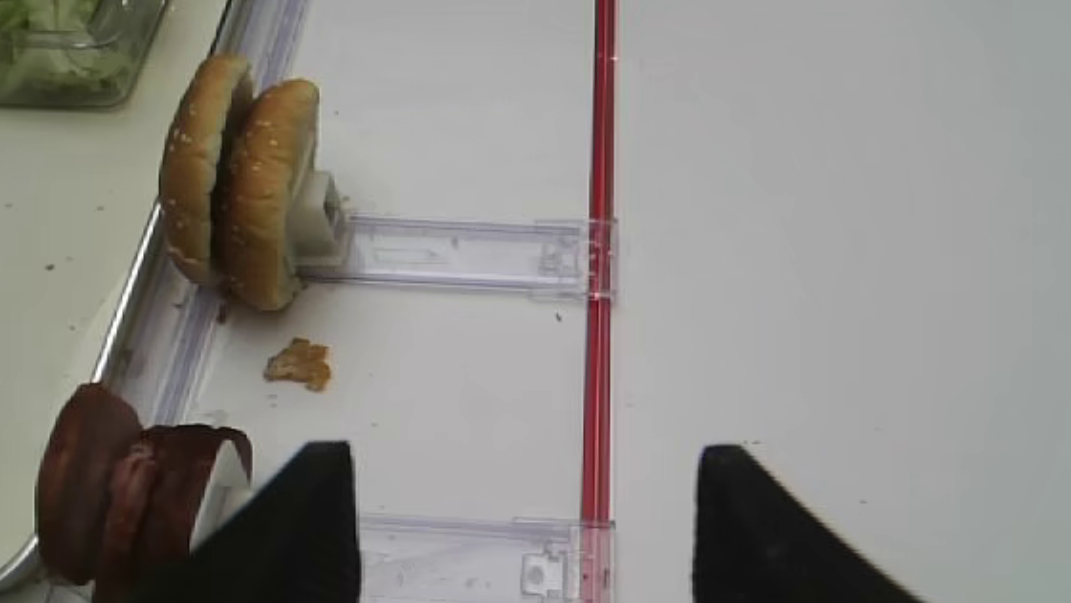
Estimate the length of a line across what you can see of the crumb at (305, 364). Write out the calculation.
Actual size ≈ 2.4 cm
Edge pixels: (272, 356), (329, 370)
Size in the image = √((329 − 272)² + (370 − 356)²) = 59 px
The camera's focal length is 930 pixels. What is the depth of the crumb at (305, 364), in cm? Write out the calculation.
Depth = focal length × actual size ÷ size in the image = 930 × 2.4 ÷ 59 = 37.8 cm
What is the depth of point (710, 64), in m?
0.469
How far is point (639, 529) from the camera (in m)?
0.335
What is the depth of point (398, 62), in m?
0.470
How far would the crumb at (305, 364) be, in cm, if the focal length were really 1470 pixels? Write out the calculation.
Depth = focal length × actual size ÷ size in the image = 1470 × 2.4 ÷ 59 = 59.8 cm
